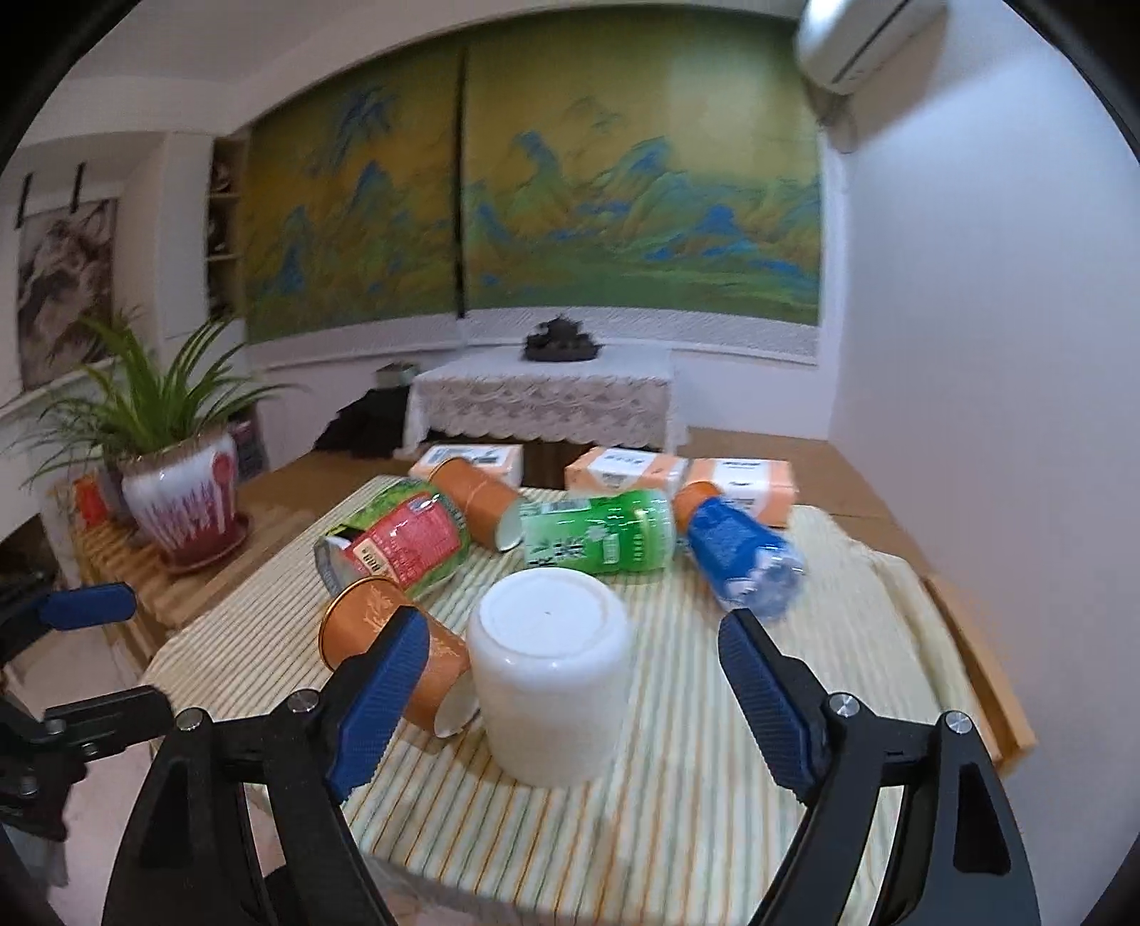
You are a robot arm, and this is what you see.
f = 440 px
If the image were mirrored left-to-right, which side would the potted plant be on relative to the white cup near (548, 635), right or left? Right.
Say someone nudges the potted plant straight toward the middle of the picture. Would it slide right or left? Right.
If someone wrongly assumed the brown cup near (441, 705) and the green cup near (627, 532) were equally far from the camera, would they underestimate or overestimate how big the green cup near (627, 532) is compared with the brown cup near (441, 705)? Underestimate.
